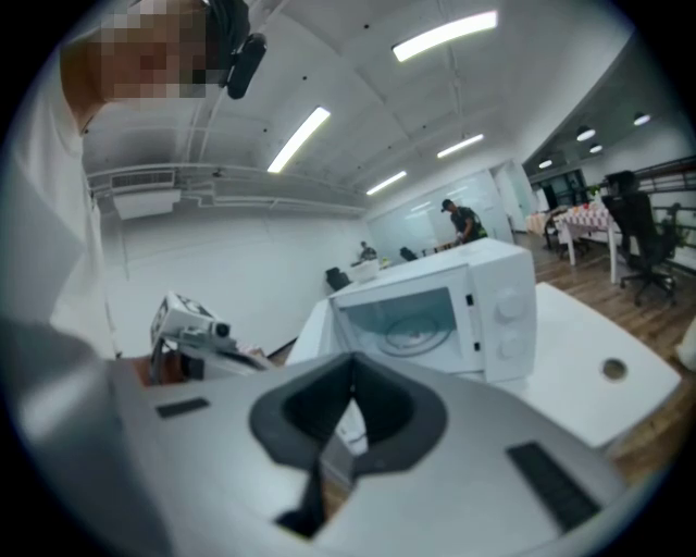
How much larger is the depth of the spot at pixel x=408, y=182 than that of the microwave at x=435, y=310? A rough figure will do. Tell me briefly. Roughly 14 feet.
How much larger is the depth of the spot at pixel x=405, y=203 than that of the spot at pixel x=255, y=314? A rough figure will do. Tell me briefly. Roughly 8 feet.
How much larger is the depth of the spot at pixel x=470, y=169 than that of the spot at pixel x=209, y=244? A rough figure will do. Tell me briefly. Roughly 5 feet.
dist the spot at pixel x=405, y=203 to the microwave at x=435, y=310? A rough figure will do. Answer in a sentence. I'd say 17 feet.
